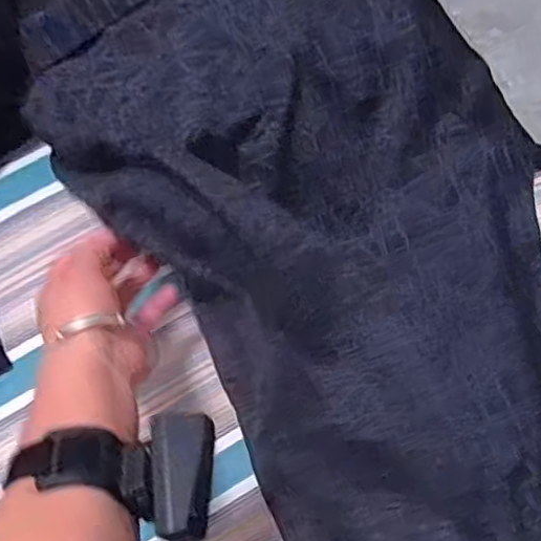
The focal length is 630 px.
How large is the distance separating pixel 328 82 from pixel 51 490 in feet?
1.304

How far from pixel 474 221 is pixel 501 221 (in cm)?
2.5

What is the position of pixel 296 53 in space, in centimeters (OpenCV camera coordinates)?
(3.0, -17.2, 56.3)

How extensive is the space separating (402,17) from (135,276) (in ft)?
1.030

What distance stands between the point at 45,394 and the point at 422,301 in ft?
0.982

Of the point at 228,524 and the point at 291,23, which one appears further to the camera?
the point at 291,23

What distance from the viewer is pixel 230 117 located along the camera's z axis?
0.542m

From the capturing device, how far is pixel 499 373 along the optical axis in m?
0.492

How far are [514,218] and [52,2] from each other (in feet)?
1.286

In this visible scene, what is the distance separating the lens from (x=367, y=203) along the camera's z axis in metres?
0.575

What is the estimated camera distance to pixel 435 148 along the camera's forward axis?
0.578 metres

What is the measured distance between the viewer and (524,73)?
121.4 cm

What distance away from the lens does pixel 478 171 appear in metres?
0.562

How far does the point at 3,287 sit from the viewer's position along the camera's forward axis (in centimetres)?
64.4

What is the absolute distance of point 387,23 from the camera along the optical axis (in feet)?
1.899

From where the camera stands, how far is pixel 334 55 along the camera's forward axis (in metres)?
0.578

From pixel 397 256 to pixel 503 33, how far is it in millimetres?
890

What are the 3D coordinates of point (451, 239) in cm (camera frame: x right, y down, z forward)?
(16.4, -2.7, 55.5)

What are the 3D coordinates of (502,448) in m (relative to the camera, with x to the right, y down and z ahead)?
(0.187, 0.142, 0.469)

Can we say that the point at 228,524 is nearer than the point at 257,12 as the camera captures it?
Yes
